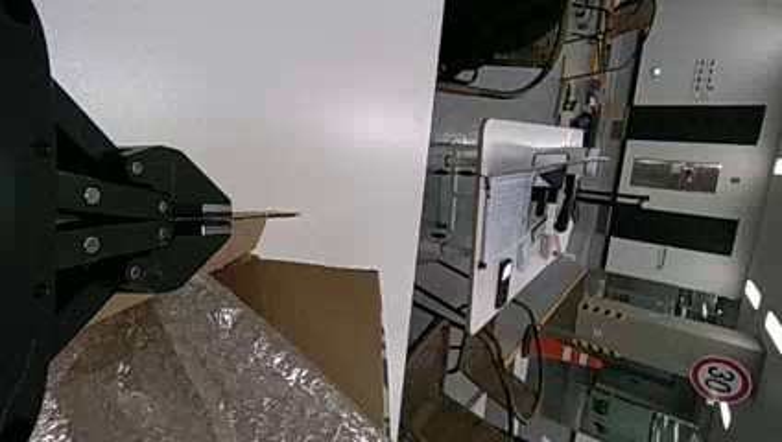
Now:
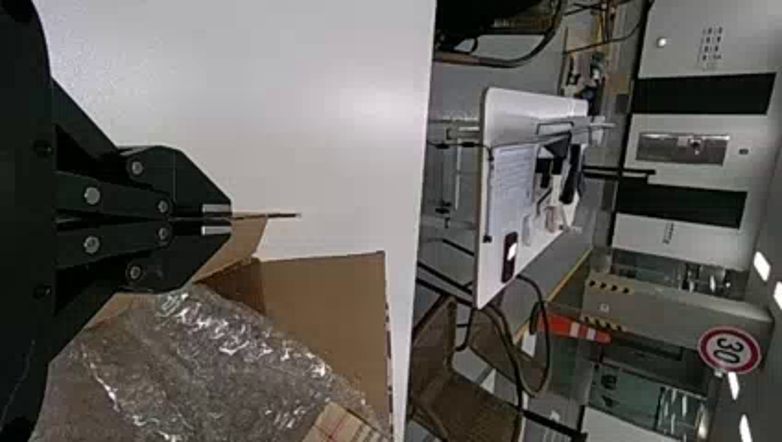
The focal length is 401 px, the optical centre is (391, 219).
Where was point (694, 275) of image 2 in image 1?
[686, 301]
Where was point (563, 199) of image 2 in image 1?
[557, 227]
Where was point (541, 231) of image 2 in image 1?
[535, 257]
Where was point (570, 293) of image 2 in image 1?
[563, 316]
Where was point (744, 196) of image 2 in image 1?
[736, 224]
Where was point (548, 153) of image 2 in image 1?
[544, 182]
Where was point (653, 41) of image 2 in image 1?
[648, 70]
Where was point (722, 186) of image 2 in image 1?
[714, 214]
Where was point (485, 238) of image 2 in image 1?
[480, 265]
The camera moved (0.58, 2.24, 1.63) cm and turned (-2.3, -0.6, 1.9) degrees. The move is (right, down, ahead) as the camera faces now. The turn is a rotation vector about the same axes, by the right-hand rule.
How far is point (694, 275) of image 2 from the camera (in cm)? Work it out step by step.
Same point in image 1: (686, 301)
Lens distortion: small
With the camera's turn undone = (686, 301) rotated by (2.3, 0.6, -1.9) degrees = (693, 275)
Parallax in x = 693 - 694 = -1 px, too small to triangulate
Depth by eye ≈ 837.0 cm
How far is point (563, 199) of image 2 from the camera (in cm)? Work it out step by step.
Same point in image 1: (557, 227)
Lens distortion: small
With the camera's turn undone = (557, 227) rotated by (2.3, 0.6, -1.9) degrees = (562, 205)
Parallax in y = 205 - 199 = 6 px, too small to triangulate
Depth by eye ≈ 135.2 cm
